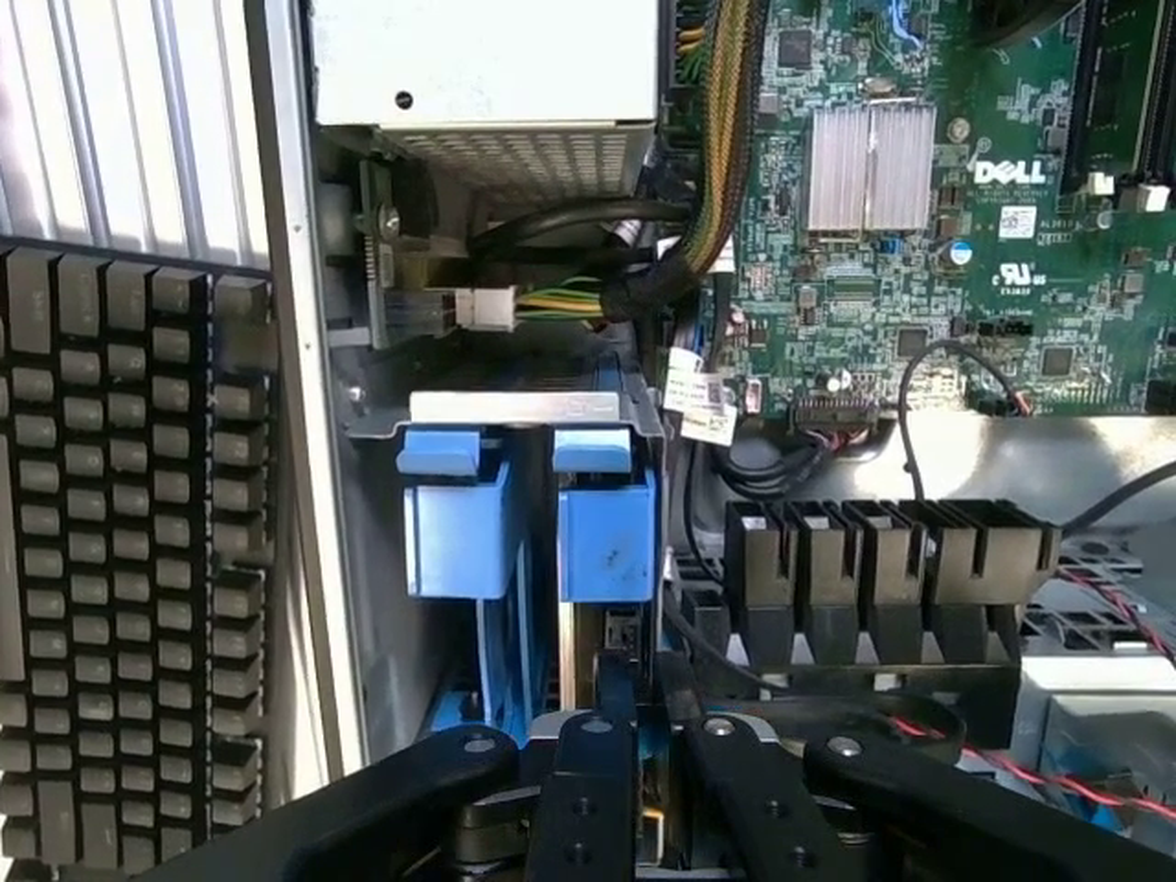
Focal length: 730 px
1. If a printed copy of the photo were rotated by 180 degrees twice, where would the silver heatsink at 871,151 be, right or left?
right
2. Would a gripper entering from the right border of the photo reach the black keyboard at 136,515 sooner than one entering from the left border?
no
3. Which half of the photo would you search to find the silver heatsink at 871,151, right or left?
right
